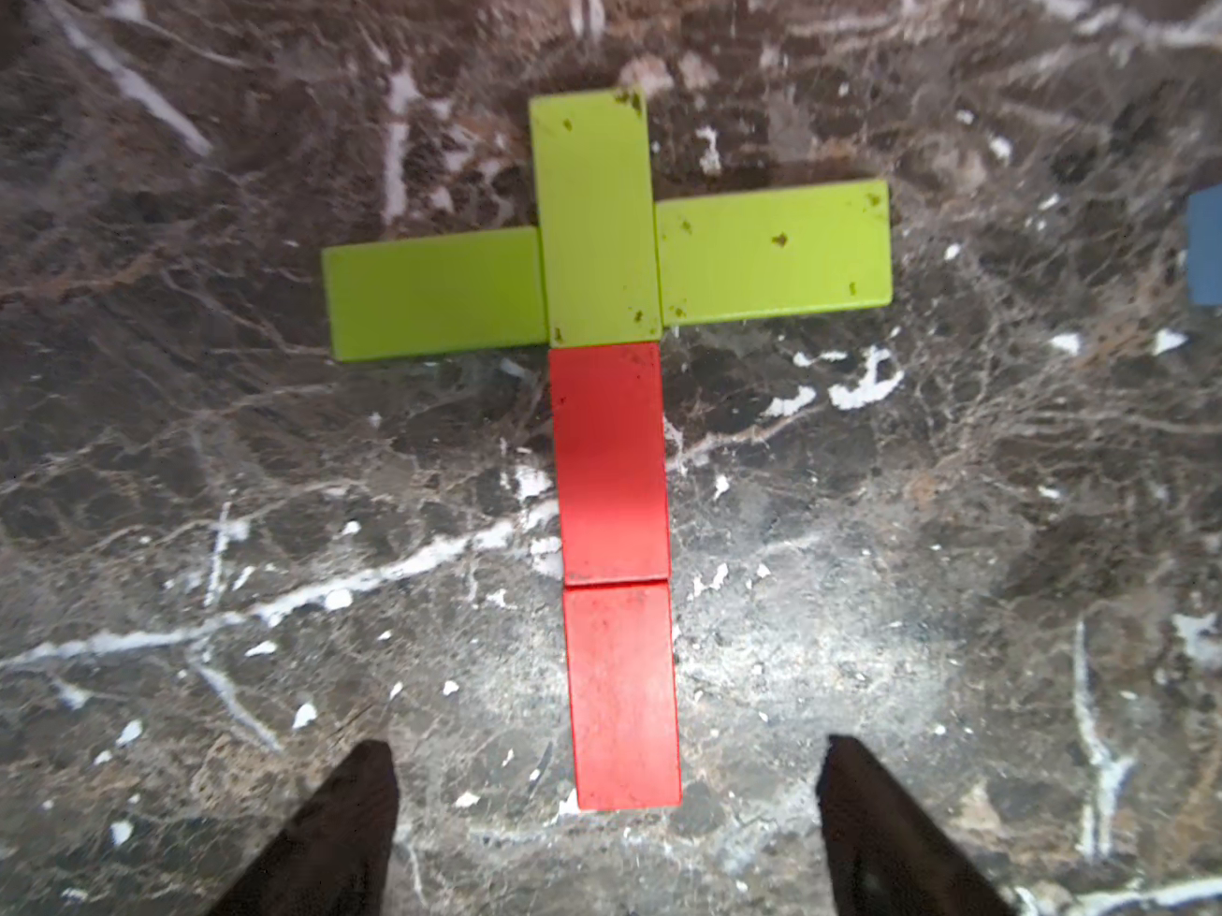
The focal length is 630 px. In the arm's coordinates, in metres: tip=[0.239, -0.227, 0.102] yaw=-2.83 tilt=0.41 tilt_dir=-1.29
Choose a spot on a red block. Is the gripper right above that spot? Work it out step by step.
Red block: pixel (616, 620)
Where the gripper would land: (600, 594)
Error right in the image ≈ 0.004 m
Error up in the image ≈ -0.007 m
Image right, in the arm's axes = (cos(yaw), sin(yaw)) = (cos(-2.83), sin(-2.83)) = (-0.952, -0.307)
Image up, in the arm's axes = (-sin(yaw), cos(yaw)) = (0.307, -0.952)
Move = error right * image right + error up * image up = 0.004 * (-0.952, -0.307) + (-0.007) * (0.307, -0.952) = (-0.006, 0.005) m
New position = tip + move = (0.239, -0.227) + (-0.006, 0.005) = (0.233, -0.222) m
Length of the move = sqrt((-0.006)^2 + 0.005^2) = 0.008 m
Lined up (within 0.02 m)? 0.008 < 0.02, so yes
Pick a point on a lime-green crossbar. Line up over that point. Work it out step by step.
Lime-green crossbar: pixel (765, 254)
Where the gripper would land: (600, 594)
Error right in the image ≈ 0.043 m
Error up in the image ≈ 0.086 m
Image right, in the arm's axes = (cos(yaw), sin(yaw)) = (cos(-2.83), sin(-2.83)) = (-0.952, -0.307)
Image up, in the arm's axes = (-sin(yaw), cos(yaw)) = (0.307, -0.952)
Move = error right * image right + error up * image up = 0.043 * (-0.952, -0.307) + 0.086 * (0.307, -0.952) = (-0.015, -0.095) m
New position = tip + move = (0.239, -0.227) + (-0.015, -0.095) = (0.224, -0.322) m
Length of the move = sqrt((-0.015)^2 + (-0.095)^2) = 0.096 m
Already lined up (within 0.02 m)? 0.096 >= 0.02, so no
